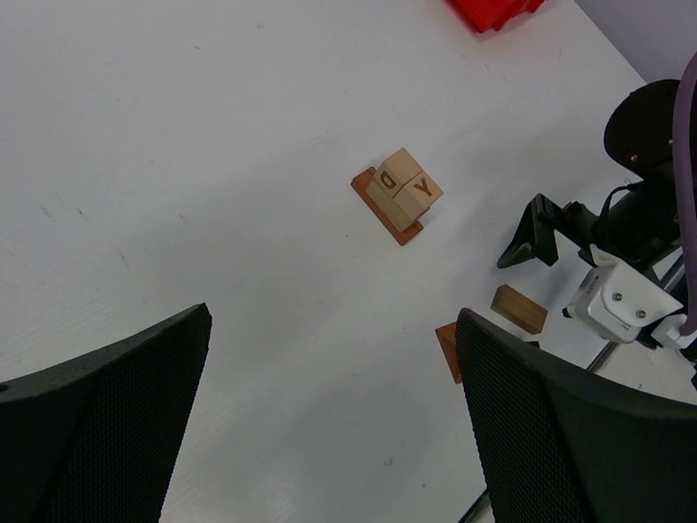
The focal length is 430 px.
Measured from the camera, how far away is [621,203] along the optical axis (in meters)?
0.33

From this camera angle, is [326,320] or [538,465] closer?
[538,465]

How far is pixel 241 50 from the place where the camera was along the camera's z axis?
19.11 inches

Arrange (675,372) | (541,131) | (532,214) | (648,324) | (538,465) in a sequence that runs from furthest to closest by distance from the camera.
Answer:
(541,131), (675,372), (532,214), (648,324), (538,465)

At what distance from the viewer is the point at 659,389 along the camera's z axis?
0.50m

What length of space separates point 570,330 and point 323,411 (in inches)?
11.95

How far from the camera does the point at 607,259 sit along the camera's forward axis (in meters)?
0.31

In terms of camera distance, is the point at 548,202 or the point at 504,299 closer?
the point at 548,202

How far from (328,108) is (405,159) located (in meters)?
0.14

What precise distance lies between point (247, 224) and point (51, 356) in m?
0.20

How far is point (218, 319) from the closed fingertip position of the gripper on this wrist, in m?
0.27

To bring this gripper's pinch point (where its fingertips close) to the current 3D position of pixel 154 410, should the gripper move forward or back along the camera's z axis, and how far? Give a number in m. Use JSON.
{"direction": "back", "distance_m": 0.040}

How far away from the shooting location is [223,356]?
37.9 centimetres

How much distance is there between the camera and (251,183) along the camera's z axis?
0.44m

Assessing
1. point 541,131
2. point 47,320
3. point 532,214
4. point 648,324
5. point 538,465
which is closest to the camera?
point 538,465

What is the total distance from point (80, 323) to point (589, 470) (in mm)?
391

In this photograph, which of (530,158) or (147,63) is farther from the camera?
(530,158)

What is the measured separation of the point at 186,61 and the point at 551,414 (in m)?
0.51

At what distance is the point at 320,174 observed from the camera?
46.4cm

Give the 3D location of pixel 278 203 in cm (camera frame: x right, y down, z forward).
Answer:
(-7.1, -6.3, 43.9)

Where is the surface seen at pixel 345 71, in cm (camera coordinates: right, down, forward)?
(-0.1, -23.5, 51.8)

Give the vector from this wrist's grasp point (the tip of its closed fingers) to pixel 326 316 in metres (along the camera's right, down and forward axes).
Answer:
(-0.014, 0.033, 0.267)

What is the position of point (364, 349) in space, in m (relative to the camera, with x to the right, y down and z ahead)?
(0.017, 0.083, 0.416)

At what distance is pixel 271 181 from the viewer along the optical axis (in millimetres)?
445

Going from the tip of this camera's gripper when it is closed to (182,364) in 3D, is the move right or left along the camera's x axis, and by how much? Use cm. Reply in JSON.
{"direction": "left", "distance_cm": 4.3}

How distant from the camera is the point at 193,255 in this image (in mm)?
399

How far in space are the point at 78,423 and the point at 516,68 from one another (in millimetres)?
680
